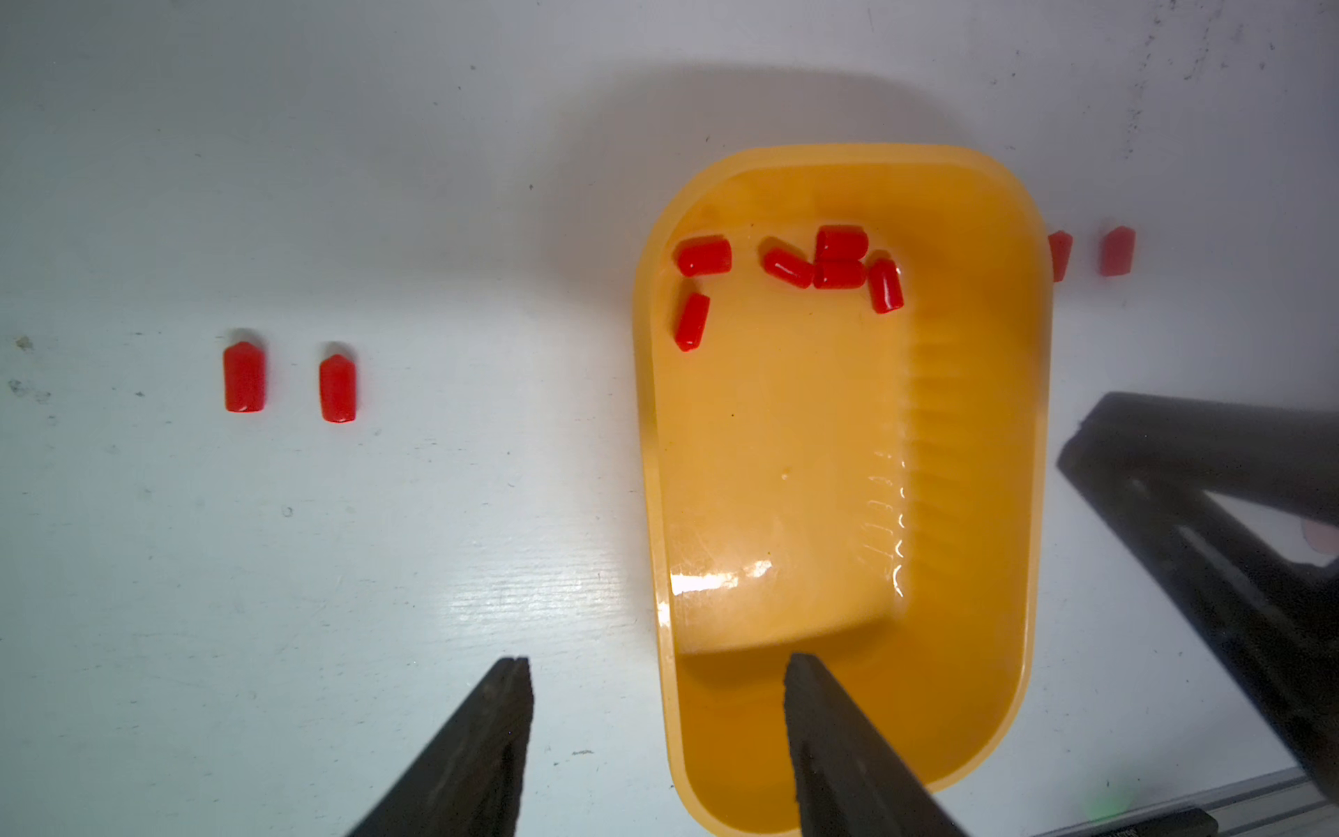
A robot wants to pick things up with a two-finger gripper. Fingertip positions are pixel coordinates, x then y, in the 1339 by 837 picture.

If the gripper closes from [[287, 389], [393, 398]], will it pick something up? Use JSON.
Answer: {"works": true}

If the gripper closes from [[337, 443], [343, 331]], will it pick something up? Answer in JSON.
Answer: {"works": true}

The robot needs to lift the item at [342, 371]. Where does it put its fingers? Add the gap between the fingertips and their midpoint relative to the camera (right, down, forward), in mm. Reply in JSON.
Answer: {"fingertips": [[331, 289], [355, 481]], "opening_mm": 72, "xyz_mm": [-127, -9, 187]}

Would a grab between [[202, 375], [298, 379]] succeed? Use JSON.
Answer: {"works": true}

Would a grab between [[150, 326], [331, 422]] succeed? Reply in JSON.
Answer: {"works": false, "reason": "slips"}

